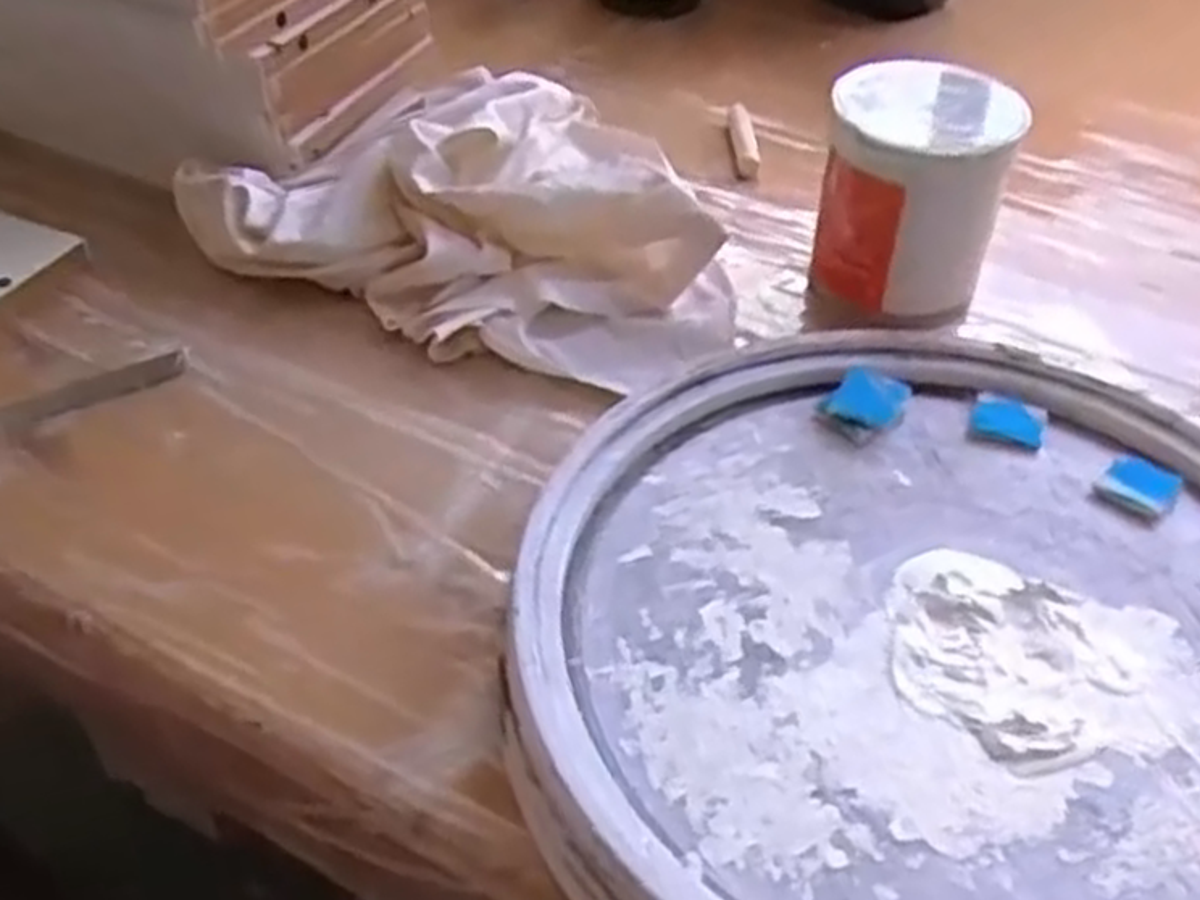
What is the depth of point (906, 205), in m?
0.523
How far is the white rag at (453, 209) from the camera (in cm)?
59.7
